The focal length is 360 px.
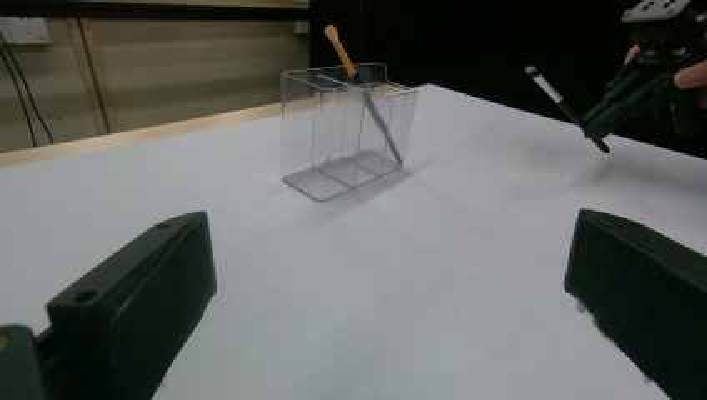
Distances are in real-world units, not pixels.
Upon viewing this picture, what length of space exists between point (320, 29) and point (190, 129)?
1.091 metres

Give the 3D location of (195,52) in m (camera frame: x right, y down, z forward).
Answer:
(-0.653, -0.608, 1.482)

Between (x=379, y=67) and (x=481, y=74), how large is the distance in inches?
40.03

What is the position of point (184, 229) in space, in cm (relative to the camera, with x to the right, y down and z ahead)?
(-3.6, 0.6, 7.5)

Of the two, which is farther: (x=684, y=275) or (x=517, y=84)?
(x=517, y=84)

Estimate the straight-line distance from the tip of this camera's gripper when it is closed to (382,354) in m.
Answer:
0.113

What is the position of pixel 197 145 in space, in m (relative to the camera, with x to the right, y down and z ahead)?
(-0.171, -0.059, 0.393)

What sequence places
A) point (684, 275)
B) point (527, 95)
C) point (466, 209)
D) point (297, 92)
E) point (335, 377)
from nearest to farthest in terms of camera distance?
point (684, 275)
point (335, 377)
point (297, 92)
point (466, 209)
point (527, 95)

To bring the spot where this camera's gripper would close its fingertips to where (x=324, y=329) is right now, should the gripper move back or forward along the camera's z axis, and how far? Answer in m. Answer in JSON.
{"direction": "forward", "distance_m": 0.093}

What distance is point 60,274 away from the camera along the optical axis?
21.9 cm

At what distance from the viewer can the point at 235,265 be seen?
0.797 ft

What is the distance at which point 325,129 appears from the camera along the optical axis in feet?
0.944

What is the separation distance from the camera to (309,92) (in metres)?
0.281

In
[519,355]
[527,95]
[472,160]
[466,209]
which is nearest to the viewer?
[519,355]

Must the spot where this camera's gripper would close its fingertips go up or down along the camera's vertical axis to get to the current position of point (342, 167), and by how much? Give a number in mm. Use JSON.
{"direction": "up", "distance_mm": 36}

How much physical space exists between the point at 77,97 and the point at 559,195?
147.3cm

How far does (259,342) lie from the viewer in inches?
7.66

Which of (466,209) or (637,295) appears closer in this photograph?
(637,295)

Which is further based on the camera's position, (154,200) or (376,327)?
(154,200)

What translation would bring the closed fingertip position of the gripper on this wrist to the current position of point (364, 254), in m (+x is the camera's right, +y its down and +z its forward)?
(-0.002, 0.032, 0.154)

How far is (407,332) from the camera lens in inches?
8.30

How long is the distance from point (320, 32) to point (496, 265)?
1.375 metres

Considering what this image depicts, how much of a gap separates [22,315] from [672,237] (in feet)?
1.629

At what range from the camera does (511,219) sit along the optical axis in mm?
332

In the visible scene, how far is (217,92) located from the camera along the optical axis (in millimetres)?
1634

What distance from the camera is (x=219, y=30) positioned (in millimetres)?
1518

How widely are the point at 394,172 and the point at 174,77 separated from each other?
1400 millimetres
